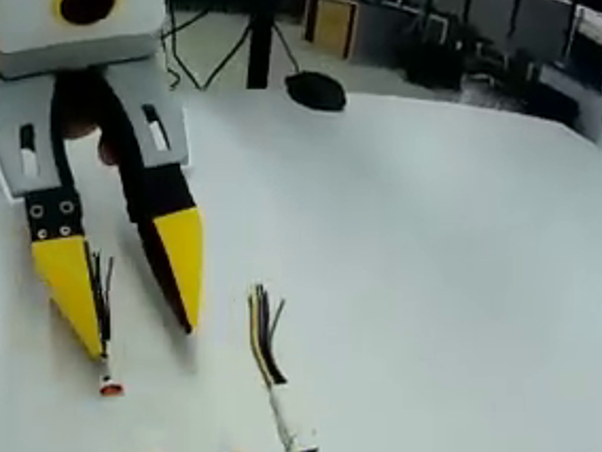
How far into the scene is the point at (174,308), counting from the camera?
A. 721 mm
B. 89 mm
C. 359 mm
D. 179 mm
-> D
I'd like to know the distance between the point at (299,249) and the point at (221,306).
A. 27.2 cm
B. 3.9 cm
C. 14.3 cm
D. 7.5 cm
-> D
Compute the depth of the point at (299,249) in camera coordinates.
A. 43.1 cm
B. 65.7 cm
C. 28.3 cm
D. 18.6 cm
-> C
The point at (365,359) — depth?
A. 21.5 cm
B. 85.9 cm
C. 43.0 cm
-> A
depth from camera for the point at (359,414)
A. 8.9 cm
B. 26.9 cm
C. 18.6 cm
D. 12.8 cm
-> C
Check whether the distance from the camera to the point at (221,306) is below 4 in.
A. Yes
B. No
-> B
